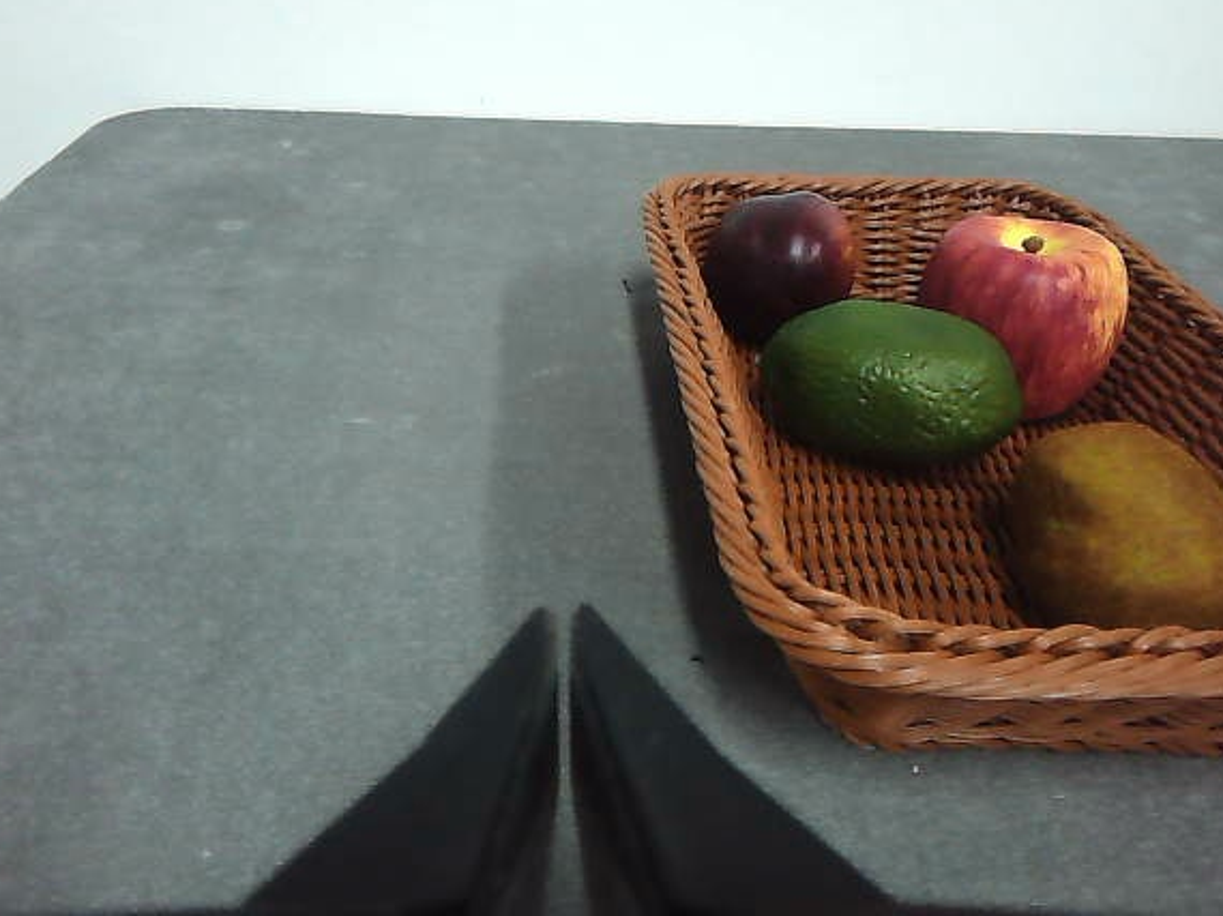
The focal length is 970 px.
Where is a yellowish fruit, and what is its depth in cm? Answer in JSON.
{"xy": [1125, 526], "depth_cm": 25.2}
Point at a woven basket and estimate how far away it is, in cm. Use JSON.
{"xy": [870, 627], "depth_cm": 20.4}
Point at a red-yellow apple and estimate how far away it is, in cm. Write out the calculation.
Location: (1028, 301)
Opposite edges: (968, 217), (1103, 369)
Size in pixels = √((1103 − 968)² + (369 − 217)²) = 203 px
Actual size ≈ 7.2 cm
Distance = focal length × actual size / size in pixels = 970 × 7.2 / 203 = 34.4 cm
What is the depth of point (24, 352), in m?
0.396
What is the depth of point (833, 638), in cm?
20.4
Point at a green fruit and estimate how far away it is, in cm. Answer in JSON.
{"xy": [891, 380], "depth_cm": 31.0}
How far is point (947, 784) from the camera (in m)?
0.245
